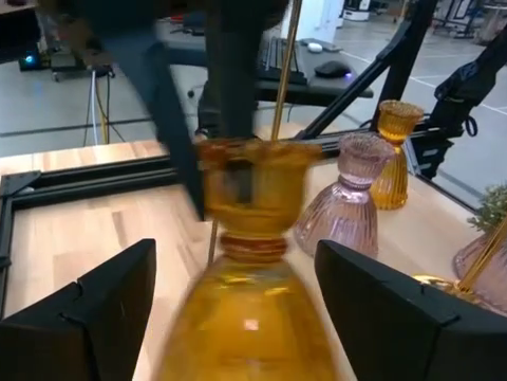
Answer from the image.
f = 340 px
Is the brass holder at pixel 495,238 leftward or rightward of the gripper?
Right.

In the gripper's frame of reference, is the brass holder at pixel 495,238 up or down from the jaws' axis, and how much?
36 millimetres down.

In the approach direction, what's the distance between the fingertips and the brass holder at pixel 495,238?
Approx. 79 millimetres.

